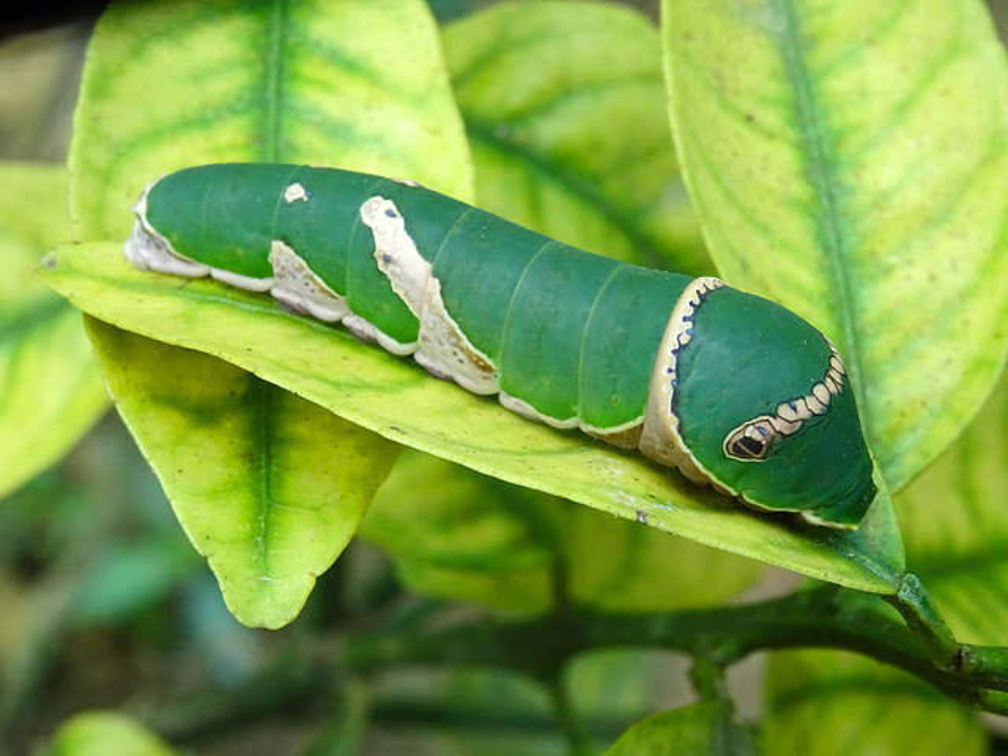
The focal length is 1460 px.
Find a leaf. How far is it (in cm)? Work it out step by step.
Pixel: (460, 421)
Edges: (51, 263), (895, 578)
Span in pixels = √((895 - 51)² + (578 - 263)²) = 901 px
Actual span ≈ 5.2 cm
Distance = focal length × actual span / span in pixels = 1460 × 5.2 / 901 = 8.4 cm
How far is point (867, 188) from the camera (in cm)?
9.7
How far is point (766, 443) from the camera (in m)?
0.086
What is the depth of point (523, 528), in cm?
11.7
